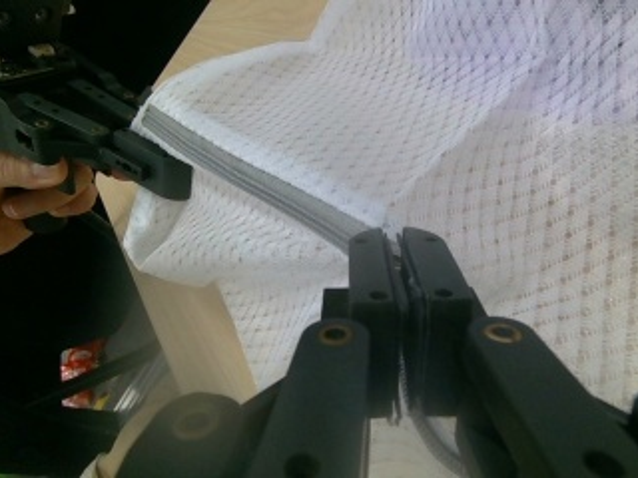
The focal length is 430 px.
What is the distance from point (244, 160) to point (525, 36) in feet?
0.38

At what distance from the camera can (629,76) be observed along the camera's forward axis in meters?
0.13

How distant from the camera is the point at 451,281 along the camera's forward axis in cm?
7.8

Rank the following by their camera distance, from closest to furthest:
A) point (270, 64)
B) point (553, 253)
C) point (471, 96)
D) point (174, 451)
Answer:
point (174, 451) → point (553, 253) → point (471, 96) → point (270, 64)

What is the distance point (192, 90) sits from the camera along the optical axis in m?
0.18

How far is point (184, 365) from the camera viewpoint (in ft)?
0.87

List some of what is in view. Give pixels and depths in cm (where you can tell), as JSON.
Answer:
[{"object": "mesh", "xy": [579, 150]}, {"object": "zipper", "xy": [252, 180], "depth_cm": 15.5}]

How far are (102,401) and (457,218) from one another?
1768 millimetres

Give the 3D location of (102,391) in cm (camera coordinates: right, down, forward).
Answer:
(-75.2, 53.4, 157.4)

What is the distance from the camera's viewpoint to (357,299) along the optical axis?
0.250 ft

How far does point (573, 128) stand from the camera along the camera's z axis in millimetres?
141

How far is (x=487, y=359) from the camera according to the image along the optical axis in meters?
0.06

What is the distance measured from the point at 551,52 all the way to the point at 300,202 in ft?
0.35

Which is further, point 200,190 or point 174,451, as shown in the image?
point 200,190

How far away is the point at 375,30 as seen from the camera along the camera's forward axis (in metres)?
0.23

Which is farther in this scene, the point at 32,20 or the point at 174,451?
the point at 32,20

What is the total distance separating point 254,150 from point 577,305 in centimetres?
11.9

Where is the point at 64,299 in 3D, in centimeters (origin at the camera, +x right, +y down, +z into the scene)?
(-74.1, 17.8, 132.8)
